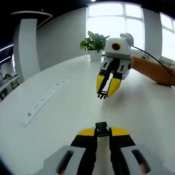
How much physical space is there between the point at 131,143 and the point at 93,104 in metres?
0.16

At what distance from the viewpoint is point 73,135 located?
5.38 inches

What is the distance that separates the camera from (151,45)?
140.6 cm

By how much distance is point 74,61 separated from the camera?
0.97m

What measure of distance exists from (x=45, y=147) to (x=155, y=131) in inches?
9.46

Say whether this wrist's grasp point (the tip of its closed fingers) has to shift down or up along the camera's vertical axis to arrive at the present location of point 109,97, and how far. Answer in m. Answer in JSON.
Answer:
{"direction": "up", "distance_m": 0.026}

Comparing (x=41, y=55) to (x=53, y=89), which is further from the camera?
(x=41, y=55)

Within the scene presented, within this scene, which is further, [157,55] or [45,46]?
[45,46]

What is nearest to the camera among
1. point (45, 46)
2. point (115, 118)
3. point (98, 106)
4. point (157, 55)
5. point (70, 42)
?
point (115, 118)

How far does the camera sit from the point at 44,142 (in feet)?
0.39

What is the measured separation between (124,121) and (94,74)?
333 mm

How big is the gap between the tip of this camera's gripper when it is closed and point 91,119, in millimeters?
52

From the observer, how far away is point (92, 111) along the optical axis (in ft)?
0.63

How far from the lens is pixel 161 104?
15.5cm

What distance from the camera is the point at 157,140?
0.255 ft

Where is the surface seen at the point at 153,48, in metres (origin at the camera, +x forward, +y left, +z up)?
(1.412, -1.824, 1.225)

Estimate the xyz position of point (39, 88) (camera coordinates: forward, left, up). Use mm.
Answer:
(371, 272, -1)

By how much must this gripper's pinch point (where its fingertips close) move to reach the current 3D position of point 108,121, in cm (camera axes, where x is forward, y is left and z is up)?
(3.5, -2.5, -1.8)

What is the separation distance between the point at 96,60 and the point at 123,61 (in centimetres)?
70.6

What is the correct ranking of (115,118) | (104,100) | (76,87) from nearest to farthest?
(115,118), (104,100), (76,87)

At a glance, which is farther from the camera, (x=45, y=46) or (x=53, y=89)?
(x=45, y=46)

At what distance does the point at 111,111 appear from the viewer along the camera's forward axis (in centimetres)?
18.2

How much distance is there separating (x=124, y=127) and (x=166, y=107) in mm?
166

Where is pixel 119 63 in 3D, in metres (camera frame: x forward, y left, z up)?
(0.203, -0.092, 0.072)

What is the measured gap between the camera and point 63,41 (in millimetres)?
2250

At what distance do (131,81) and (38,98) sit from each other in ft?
1.39

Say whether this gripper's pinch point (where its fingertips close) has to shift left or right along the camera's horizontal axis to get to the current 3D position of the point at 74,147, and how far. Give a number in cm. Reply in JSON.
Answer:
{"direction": "left", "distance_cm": 3.4}
